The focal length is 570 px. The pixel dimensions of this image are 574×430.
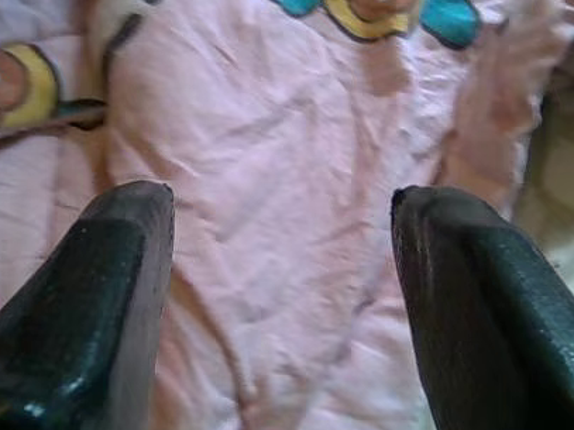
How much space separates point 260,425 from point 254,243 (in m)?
0.079

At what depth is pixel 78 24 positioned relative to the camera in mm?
309

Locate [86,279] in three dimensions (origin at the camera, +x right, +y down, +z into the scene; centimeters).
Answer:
(-2.3, 0.7, 6.4)

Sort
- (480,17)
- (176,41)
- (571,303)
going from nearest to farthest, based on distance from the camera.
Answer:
(571,303), (176,41), (480,17)

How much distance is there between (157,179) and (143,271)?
7.60 inches

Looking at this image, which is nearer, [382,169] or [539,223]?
[382,169]

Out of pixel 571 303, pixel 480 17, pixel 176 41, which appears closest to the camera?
pixel 571 303

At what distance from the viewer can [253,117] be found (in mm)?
287

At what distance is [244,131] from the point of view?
28.2 centimetres

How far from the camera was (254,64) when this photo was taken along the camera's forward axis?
298mm

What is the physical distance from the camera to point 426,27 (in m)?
0.330

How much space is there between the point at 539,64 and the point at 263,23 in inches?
5.89

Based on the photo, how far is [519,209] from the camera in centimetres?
36.1

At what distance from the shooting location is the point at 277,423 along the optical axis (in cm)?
25.7

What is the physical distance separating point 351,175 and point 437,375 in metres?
0.220

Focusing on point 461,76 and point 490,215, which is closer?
point 490,215

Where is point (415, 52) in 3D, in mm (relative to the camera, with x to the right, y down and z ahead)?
(74, -94, 323)

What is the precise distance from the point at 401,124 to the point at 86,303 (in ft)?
0.893

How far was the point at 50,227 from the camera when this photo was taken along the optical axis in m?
0.275

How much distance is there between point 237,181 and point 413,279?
0.183 m

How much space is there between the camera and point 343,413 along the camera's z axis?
273 millimetres

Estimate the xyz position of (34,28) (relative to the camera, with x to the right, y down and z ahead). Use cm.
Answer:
(-14.6, -10.7, 30.9)

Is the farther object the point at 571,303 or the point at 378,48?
the point at 378,48
